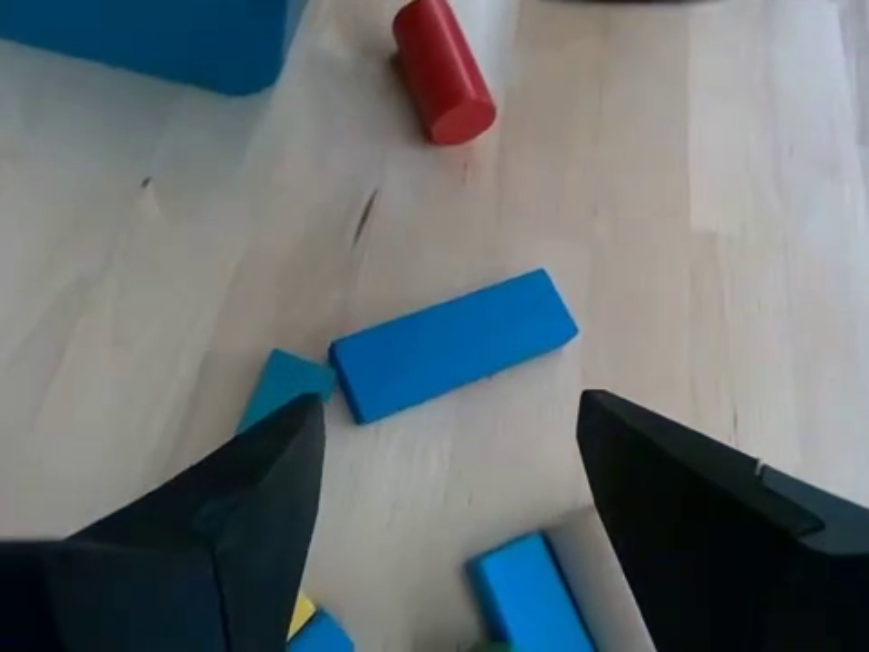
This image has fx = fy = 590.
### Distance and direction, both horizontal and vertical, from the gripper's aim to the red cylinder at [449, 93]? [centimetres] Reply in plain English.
In the wrist camera view, aligning the jaws with the red cylinder at [449, 93] takes a move of 1.5 cm to the right and 6.1 cm up.

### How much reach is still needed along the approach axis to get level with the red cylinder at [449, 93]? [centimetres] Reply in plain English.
The gripper's remaining advance to be level with the red cylinder at [449, 93] is 16.9 cm.

